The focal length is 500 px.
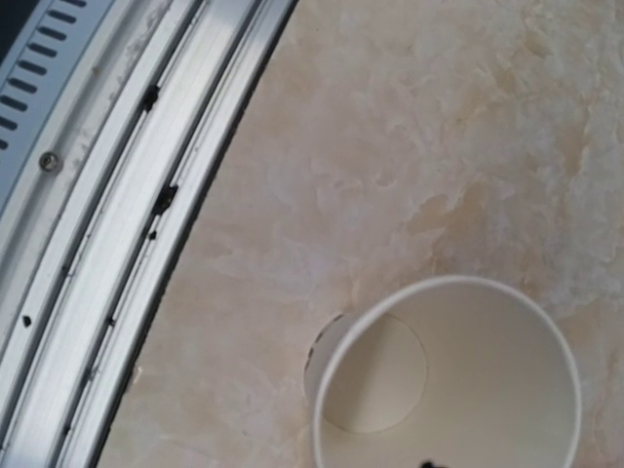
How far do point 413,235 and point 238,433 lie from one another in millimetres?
133

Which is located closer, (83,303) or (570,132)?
(83,303)

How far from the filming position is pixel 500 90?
0.273 meters

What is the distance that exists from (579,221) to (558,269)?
0.108 ft

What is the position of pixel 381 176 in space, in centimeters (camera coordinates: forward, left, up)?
(25.7, -3.9, 3.0)

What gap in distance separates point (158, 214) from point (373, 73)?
0.448 feet

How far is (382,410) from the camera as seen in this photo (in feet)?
0.796

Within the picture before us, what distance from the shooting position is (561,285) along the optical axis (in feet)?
0.867

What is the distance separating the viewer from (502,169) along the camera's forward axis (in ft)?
0.877

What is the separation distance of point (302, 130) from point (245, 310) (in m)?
0.096

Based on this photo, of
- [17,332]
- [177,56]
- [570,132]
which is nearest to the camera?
[17,332]

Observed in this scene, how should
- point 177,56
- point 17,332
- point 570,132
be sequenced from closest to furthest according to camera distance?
point 17,332
point 177,56
point 570,132

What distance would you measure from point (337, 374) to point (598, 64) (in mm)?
255

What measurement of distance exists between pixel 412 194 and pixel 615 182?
13.8 centimetres

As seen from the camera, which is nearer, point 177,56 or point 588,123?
point 177,56

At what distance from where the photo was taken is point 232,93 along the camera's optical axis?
0.824 feet

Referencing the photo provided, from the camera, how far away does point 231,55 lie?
0.253 meters

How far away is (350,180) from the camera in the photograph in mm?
254

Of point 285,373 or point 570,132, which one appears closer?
point 285,373

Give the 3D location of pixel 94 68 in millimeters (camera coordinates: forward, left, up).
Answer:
(240, 111, 86)

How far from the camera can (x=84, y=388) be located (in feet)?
0.736

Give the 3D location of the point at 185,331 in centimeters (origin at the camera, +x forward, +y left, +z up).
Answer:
(23.4, 5.9, -4.7)

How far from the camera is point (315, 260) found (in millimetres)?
247
